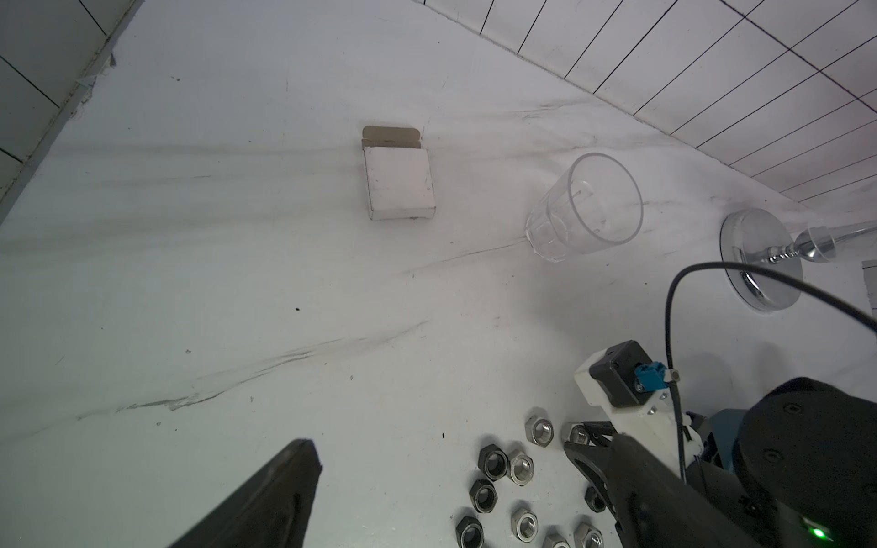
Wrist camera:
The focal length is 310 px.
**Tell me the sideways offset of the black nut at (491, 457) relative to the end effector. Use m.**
right by 0.038 m

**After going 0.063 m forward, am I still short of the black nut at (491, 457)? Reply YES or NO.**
YES

